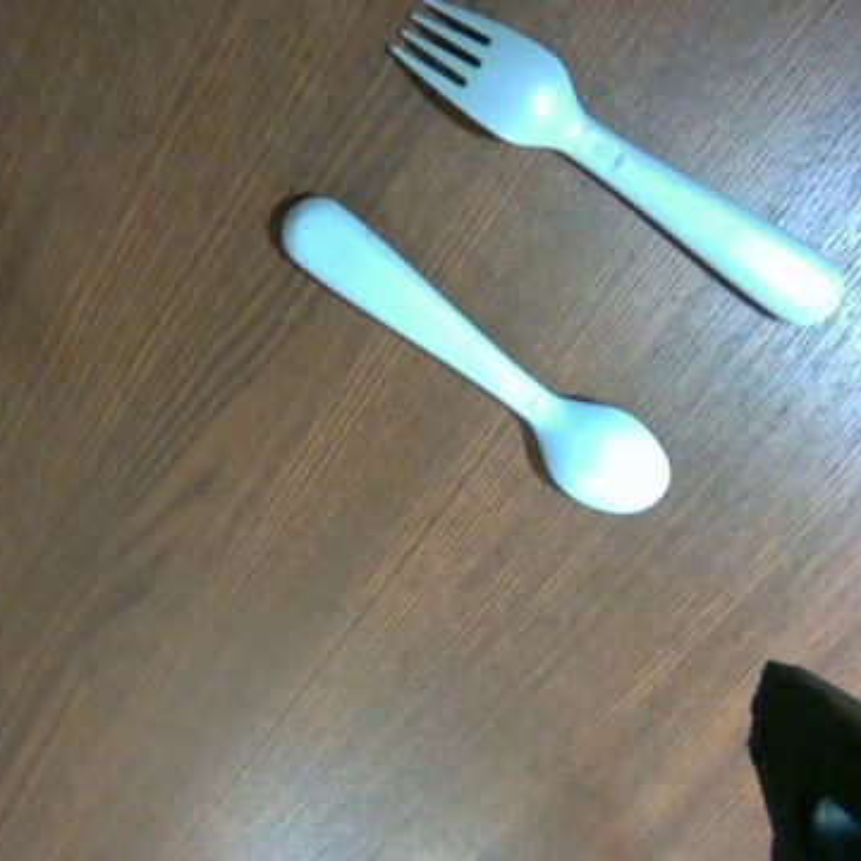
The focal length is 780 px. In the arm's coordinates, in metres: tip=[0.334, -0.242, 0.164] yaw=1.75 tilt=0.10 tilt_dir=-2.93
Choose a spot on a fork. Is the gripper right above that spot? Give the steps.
Fork: at (503, 80)
Going straight down, the gripper lands at: (344, 363)
Error right in the picture ≈ 0.044 m
Error up in the picture ≈ 0.086 m
Picture right, in the arm's axes = (cos(yaw), sin(yaw)) = (cos(1.75), sin(1.75)) = (-0.178, 0.984)
Picture up, in the arm's axes = (-sin(yaw), cos(yaw)) = (-0.984, -0.178)
Move = error right × picture right + error up × picture up = 0.044 × (-0.178, 0.984) + 0.086 × (-0.984, -0.178) = (-0.092, 0.028) m
Goal = tip + move = (0.334, -0.242) + (-0.092, 0.028) = (0.242, -0.214) m
Distance to move = √((-0.092)² + 0.028²) = 0.096 m
Lined up (within 0.02 m)? 0.096 ≥ 0.02, so no
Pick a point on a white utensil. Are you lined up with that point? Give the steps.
White utensil: at (603, 455)
Going straight down, the gripper lands at: (344, 363)
Error right in the picture ≈ 0.086 m
Error up in the picture ≈ -0.029 m
Picture right, in the arm's axes = (cos(yaw), sin(yaw)) = (cos(1.75), sin(1.75)) = (-0.178, 0.984)
Picture up, in the arm's axes = (-sin(yaw), cos(yaw)) = (-0.984, -0.178)
Move = error right × picture right + error up × picture up = 0.086 × (-0.178, 0.984) + (-0.029) × (-0.984, -0.178) = (0.013, 0.090) m
Goal = tip + move = (0.334, -0.242) + (0.013, 0.090) = (0.347, -0.152) m
Distance to move = √(0.013² + 0.090²) = 0.091 m
Lined up (within 0.02 m)? 0.091 ≥ 0.02, so no
